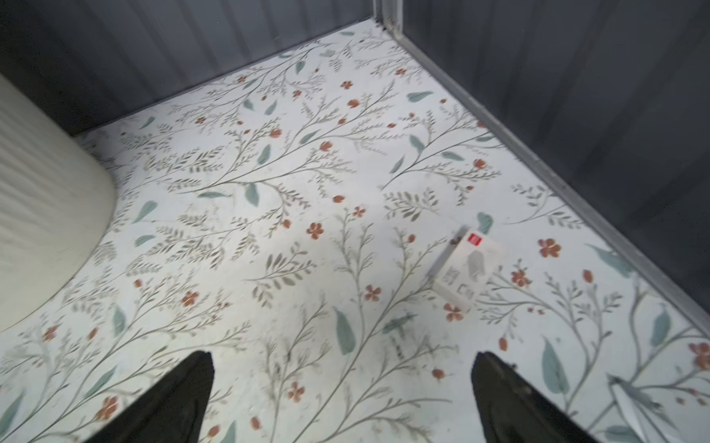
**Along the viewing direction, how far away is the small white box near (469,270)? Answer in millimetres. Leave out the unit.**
208

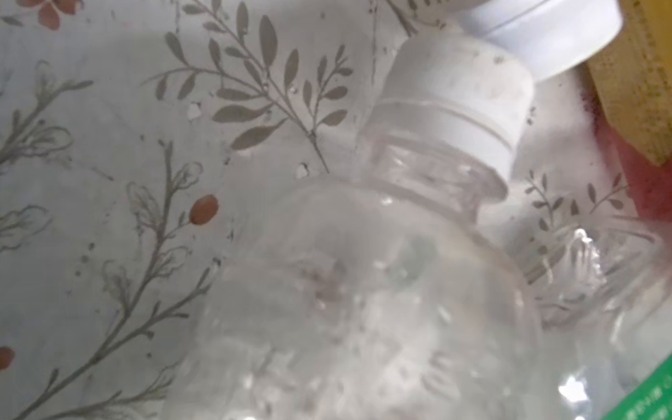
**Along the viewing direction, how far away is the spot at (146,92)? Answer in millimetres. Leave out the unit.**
108

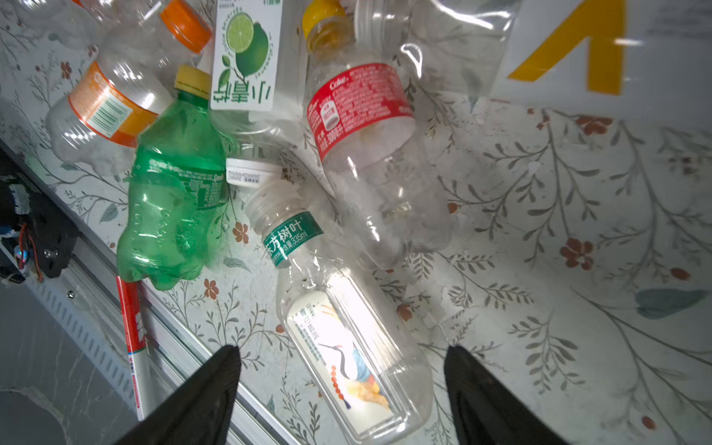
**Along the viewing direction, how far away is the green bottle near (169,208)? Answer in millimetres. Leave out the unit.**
181

